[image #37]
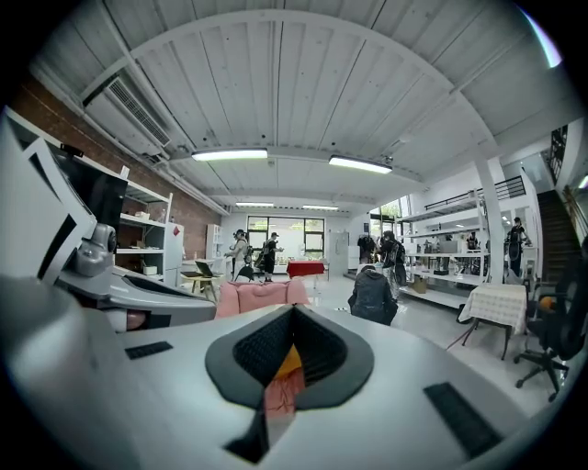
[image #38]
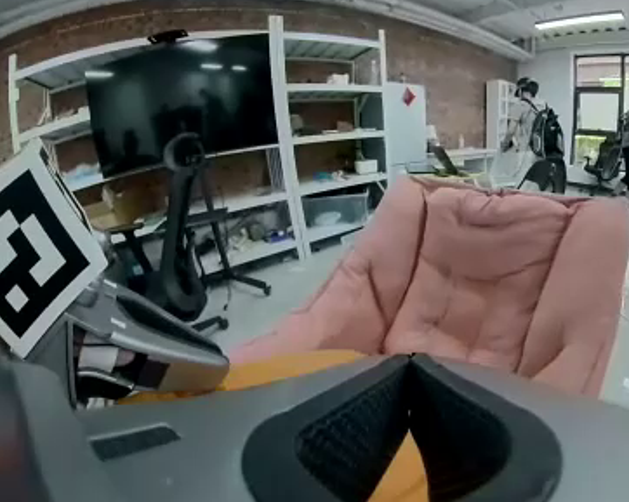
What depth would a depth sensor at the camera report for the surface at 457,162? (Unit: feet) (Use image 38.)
Looks like 9.2 ft.

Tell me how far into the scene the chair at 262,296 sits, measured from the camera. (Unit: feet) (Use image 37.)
3.1 ft.

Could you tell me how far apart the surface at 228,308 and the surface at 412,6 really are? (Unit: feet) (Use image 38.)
Approximately 11.5 ft.

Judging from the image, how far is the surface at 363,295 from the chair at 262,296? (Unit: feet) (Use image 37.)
Somewhere around 4.0 ft.

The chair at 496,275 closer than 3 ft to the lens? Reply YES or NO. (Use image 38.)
YES

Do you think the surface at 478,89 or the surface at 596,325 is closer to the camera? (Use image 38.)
I'd say the surface at 596,325.

